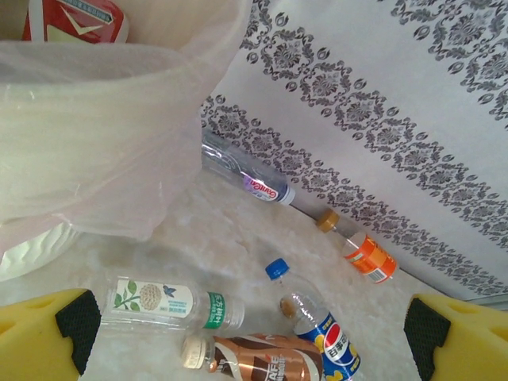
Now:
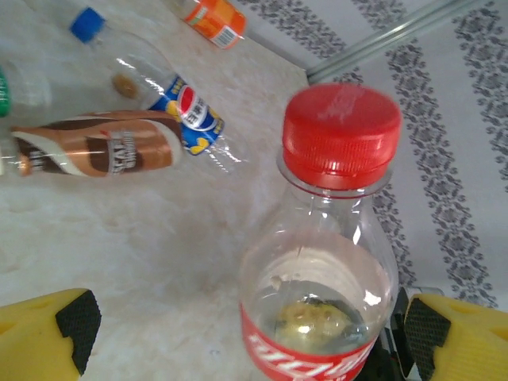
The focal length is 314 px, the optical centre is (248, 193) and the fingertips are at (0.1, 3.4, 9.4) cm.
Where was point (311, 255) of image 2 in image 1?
out of view
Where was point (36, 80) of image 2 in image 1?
[239, 307]
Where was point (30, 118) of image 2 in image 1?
[227, 331]
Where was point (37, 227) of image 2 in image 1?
out of view
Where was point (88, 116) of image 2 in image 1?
[260, 339]
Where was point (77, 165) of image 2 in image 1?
[242, 374]
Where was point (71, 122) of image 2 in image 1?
[248, 341]
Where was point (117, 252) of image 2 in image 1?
out of view
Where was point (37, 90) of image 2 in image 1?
[237, 314]
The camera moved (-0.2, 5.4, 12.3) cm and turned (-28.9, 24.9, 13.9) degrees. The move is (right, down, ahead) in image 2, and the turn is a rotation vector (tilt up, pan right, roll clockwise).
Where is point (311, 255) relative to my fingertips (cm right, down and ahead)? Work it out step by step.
Same point in image 1: out of view, so can't triangulate
Depth by eye ≈ 12.8 cm
Right of the camera = (x - centre x) · depth / focal length = (311 - 248) · 12.8 / 314 = 2.6 cm
Down from the camera = (y - centre y) · depth / focal length = (255 - 193) · 12.8 / 314 = 2.5 cm
From the fingertips = (right, down, depth) - fingertips = (2.6, 2.5, 12.8) - (0.1, 3.4, 9.4) = (2.5, -0.9, 3.4) cm
Would the fingertips close on that exact spot? no
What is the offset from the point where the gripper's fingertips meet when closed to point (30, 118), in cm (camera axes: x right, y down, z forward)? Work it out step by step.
Same point in image 1: (227, 331)
Lens distortion: small
With the camera's turn undone = (227, 331) rotated by (28.9, -24.9, -13.9) degrees = (101, 188)
Disparity in x = 101 - 30 = 71 px
Pixels from centre = 101 - 248 = -147 px
Depth = (focal length · move right - pixels from centre · move ahead) / disparity = (314 · (-0.2) - (-147) · 12.3) / 71 = (-62.8 - (-1808.1)) / 71 = 1745.3 / 71 = 24.6 cm
Right of the camera ≈ -17.4 cm
Down from the camera ≈ -5.9 cm
From the fingertips = (right, down, depth) - fingertips = (-17.4, -5.9, 24.6) - (0.1, 3.4, 9.4) = (-17.5, -9.3, 15.2) cm
Would the fingertips close on that exact spot? no
